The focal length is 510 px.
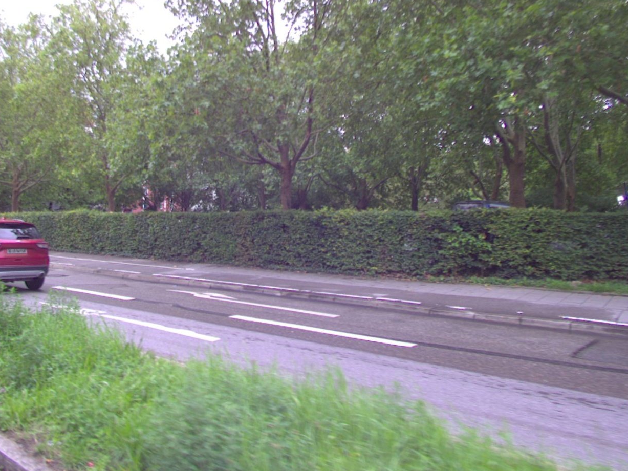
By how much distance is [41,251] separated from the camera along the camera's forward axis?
32.5 feet

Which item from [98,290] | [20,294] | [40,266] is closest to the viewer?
[40,266]

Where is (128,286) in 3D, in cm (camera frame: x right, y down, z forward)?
(-490, 133, 1300)

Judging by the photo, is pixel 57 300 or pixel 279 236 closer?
pixel 57 300

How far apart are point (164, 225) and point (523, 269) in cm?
1211

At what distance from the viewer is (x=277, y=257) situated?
1619cm

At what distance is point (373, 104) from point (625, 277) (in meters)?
8.29

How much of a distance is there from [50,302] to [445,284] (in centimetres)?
932

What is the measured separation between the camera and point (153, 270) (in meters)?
16.2

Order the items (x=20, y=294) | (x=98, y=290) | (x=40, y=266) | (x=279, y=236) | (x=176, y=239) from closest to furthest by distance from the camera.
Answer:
(x=40, y=266) → (x=20, y=294) → (x=98, y=290) → (x=279, y=236) → (x=176, y=239)

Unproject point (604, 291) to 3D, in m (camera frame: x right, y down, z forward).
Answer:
(6.03, 1.11, 11.87)

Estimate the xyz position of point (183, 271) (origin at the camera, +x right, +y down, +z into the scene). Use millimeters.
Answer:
(-4193, 1139, 16042)

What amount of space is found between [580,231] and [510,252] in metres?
1.51

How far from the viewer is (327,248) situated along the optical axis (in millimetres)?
15180

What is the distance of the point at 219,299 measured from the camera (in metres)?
11.0

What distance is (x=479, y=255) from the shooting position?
13.7 meters

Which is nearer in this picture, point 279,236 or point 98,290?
point 98,290

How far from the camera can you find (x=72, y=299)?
10.1m

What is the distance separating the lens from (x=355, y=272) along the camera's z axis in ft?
48.7

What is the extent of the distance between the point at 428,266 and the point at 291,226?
418 cm

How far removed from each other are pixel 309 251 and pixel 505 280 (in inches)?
210

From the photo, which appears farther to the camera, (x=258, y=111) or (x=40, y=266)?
(x=258, y=111)

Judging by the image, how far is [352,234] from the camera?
15.0 metres
